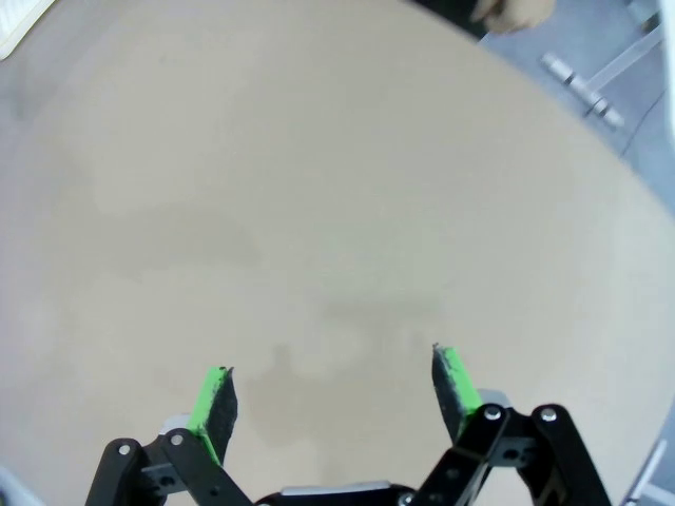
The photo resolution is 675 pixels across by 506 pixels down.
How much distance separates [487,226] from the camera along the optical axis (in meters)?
0.273

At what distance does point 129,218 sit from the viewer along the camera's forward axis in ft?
0.787

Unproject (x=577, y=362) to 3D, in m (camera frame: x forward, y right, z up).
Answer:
(0.272, 0.197, -0.084)

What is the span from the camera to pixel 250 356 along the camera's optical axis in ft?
0.811

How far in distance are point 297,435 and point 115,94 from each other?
292mm

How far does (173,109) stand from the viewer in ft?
0.815

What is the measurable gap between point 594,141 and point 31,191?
49.6cm

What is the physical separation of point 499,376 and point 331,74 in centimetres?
26.2

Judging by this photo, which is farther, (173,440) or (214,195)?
(214,195)

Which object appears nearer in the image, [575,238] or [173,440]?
[173,440]

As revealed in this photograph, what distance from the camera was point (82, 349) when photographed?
0.763 ft

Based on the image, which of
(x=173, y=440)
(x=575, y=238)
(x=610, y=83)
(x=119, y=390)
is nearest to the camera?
(x=173, y=440)

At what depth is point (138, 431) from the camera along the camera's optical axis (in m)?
0.234

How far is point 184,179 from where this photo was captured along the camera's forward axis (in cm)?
24.6

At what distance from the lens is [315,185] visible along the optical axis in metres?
0.256

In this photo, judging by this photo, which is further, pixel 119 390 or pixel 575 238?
pixel 575 238

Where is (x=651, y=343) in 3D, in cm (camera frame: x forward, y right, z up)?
(28.2, 30.3, -7.9)

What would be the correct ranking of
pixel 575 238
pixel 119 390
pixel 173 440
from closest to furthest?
pixel 173 440
pixel 119 390
pixel 575 238

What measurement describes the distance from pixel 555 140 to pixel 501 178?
76mm

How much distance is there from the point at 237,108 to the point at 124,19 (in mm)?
155

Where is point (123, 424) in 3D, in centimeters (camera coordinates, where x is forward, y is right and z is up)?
(23.3, -16.0, -11.9)

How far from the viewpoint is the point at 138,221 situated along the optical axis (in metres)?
0.241

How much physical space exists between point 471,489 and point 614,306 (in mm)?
296
